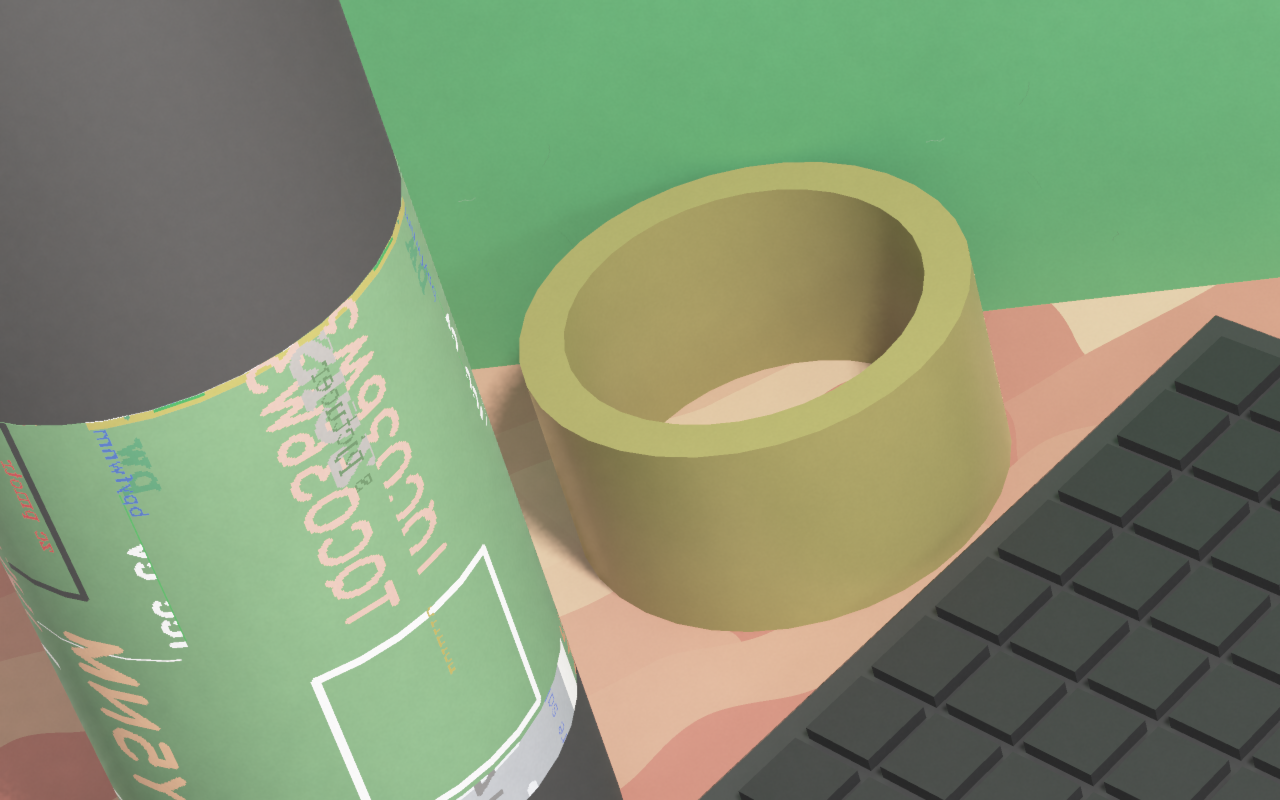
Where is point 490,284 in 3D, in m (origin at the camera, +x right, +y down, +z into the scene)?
(-0.034, -0.026, 0.743)

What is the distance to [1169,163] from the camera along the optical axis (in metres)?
0.70

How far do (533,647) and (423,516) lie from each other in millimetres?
48

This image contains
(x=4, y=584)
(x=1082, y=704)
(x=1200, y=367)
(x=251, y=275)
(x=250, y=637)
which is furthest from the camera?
(x=4, y=584)

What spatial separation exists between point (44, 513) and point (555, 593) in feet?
0.60

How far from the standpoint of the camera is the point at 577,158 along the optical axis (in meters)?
0.72

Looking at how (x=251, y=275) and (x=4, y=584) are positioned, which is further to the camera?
(x=4, y=584)

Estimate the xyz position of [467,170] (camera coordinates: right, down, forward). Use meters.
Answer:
(-0.038, -0.051, 0.723)

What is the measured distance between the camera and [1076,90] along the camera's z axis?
0.69 m

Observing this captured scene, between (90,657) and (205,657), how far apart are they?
0.02 metres

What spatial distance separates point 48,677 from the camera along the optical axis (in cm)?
71.3

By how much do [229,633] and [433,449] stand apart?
1.79 inches

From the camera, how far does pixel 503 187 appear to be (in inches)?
28.54

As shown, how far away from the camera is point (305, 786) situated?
56.4 centimetres

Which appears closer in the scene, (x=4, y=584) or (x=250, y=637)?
(x=250, y=637)

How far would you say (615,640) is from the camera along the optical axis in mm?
678

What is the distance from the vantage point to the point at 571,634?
2.240 feet

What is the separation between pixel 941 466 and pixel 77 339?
0.22 meters

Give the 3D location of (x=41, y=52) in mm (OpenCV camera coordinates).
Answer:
(-86, -50, 472)

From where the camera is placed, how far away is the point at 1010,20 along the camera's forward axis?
0.68 meters

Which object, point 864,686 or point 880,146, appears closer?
point 864,686

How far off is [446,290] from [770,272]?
0.256 ft

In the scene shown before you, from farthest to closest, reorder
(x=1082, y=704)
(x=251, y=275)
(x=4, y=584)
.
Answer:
1. (x=4, y=584)
2. (x=1082, y=704)
3. (x=251, y=275)
